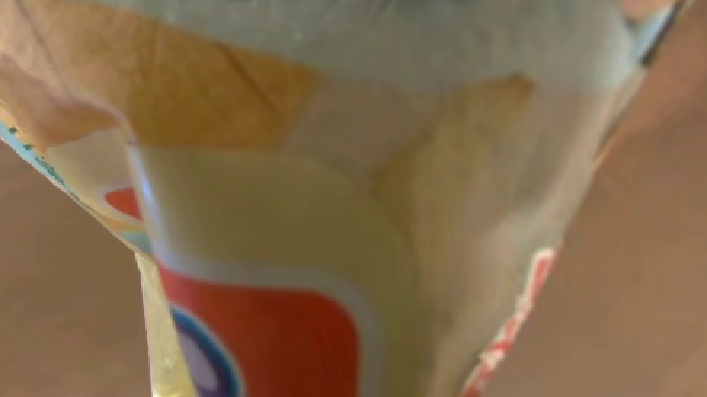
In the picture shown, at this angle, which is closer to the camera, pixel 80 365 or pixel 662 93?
pixel 80 365

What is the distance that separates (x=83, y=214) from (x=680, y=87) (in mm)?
379

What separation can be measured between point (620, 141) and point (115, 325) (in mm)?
321

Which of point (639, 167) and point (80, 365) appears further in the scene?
point (639, 167)

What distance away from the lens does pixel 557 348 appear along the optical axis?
28.1 cm

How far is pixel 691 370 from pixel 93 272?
34.4cm

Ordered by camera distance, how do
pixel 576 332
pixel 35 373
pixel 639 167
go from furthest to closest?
pixel 639 167 → pixel 576 332 → pixel 35 373

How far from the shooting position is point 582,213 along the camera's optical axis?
298 mm

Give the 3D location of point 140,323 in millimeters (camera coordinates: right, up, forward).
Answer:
(-118, -69, 251)

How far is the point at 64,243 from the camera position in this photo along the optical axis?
0.827ft

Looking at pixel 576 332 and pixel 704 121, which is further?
pixel 704 121

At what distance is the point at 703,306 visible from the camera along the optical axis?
0.30 m

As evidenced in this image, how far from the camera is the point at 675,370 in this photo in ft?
0.95

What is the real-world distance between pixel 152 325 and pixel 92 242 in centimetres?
5.9

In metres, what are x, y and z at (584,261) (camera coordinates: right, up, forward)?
(0.135, -0.037, 0.293)

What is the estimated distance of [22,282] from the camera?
245 millimetres

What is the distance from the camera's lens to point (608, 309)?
0.29 metres

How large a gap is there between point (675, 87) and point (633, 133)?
4.5cm

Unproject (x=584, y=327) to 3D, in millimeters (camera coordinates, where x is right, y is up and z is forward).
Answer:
(131, -74, 285)

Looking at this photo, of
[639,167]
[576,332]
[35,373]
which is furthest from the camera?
[639,167]

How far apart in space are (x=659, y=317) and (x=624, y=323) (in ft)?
0.07

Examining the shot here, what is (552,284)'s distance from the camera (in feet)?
0.94

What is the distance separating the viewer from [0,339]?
23.9 centimetres
